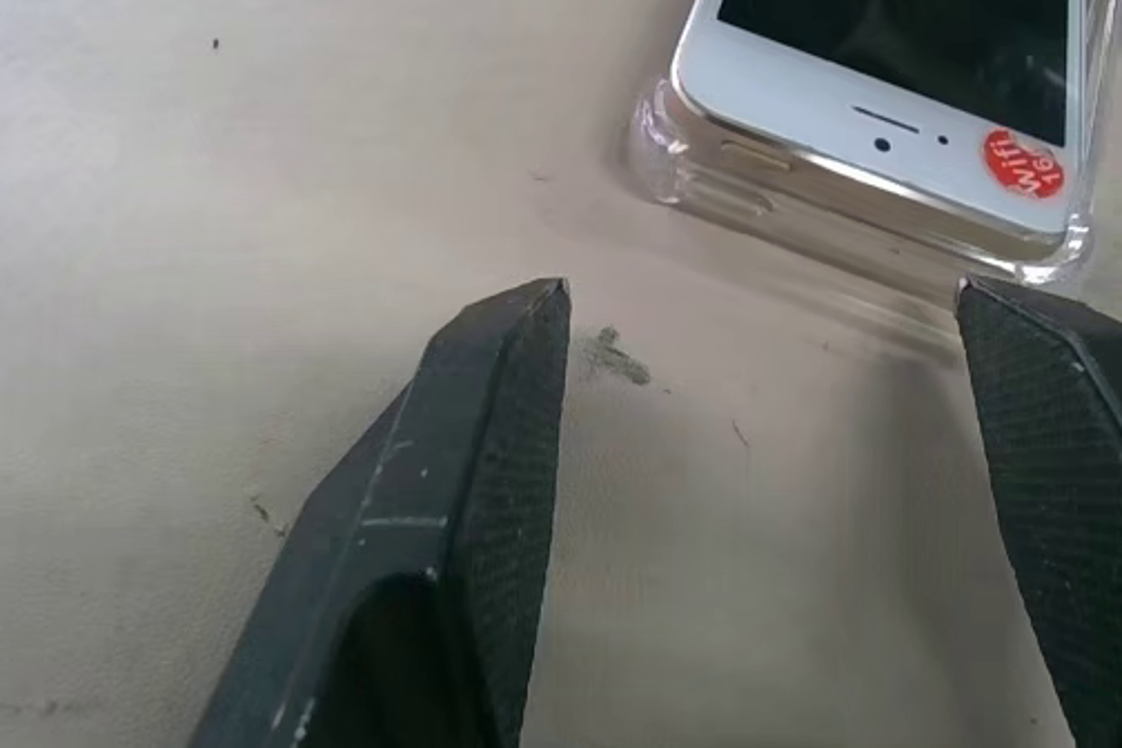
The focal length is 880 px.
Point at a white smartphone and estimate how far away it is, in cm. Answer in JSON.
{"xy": [887, 30], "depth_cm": 12.3}
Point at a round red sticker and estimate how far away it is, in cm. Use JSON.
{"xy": [1025, 170], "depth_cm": 11.3}
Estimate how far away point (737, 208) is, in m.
0.11
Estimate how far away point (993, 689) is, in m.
0.08
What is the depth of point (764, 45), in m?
0.12
